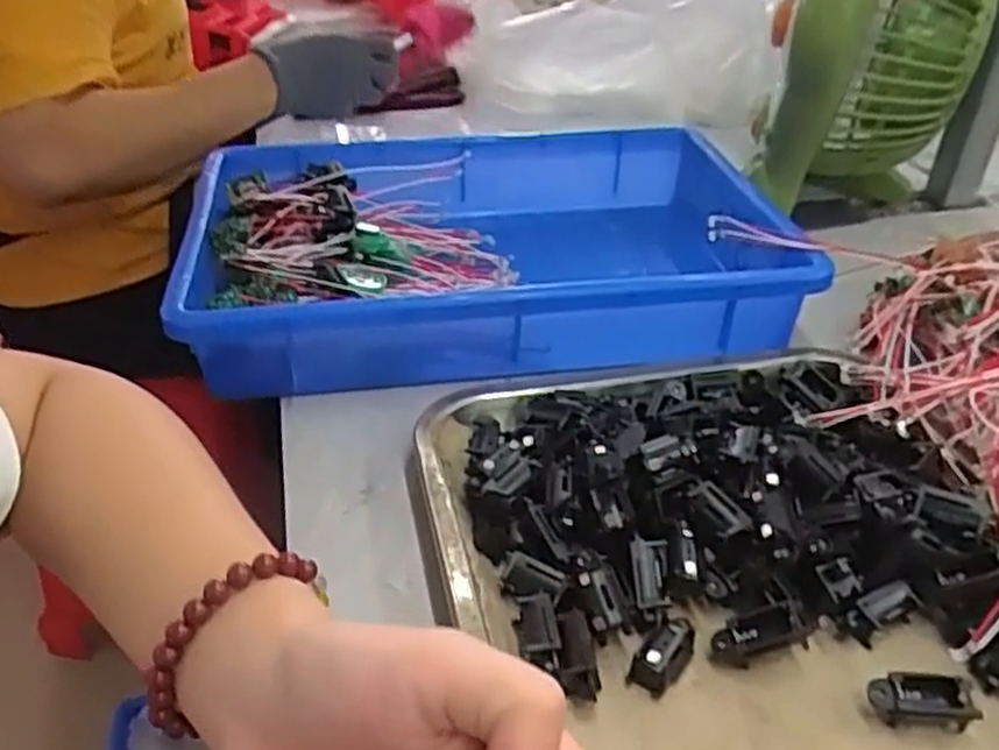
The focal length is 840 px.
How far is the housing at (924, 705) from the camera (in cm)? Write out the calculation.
Opposite edges: (868, 702), (979, 709)
Physical size ≈ 4.0 cm
Size in the image = √((979 − 868)² + (709 − 702)²) = 111 px
Depth = focal length × physical size ÷ size in the image = 840 × 4.0 ÷ 111 = 30.3 cm
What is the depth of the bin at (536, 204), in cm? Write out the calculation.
Opposite edges: (164, 295), (834, 264)
Physical size ≈ 44.4 cm
Size in the image = √((834 − 164)² + (295 − 264)²) = 671 px
Depth = focal length × physical size ÷ size in the image = 840 × 44.4 ÷ 671 = 55.6 cm
